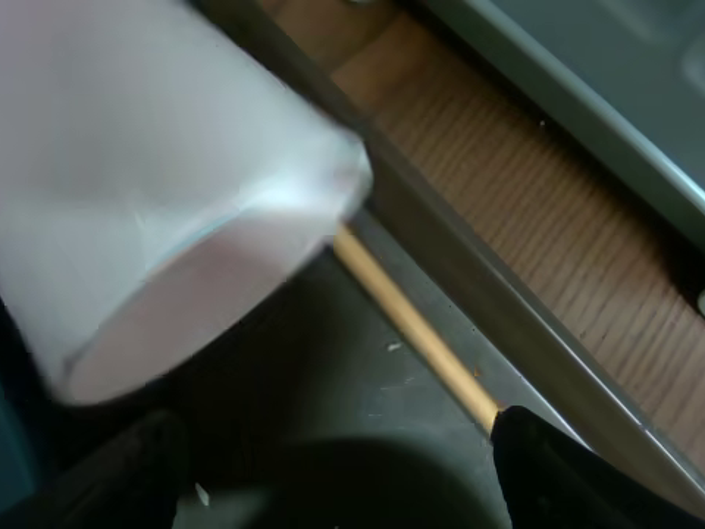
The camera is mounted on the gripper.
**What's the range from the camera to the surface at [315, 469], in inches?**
5.3

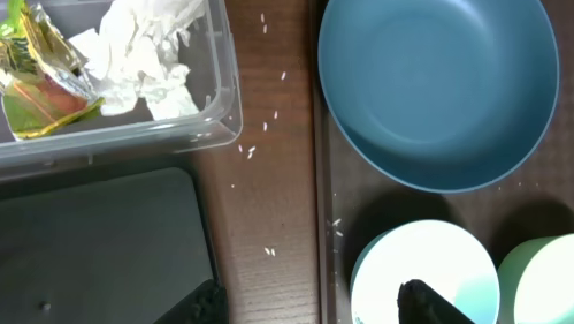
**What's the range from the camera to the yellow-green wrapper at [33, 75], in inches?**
10.1

